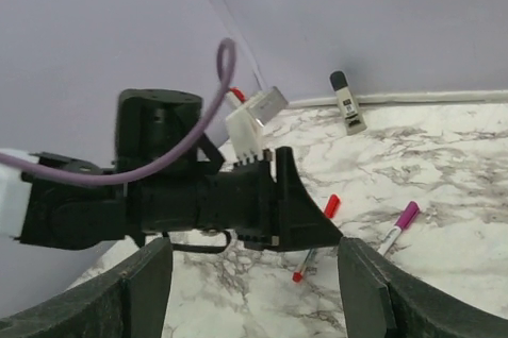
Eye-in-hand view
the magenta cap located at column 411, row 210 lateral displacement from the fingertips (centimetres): right by 16.8
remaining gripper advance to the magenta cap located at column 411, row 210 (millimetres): 208
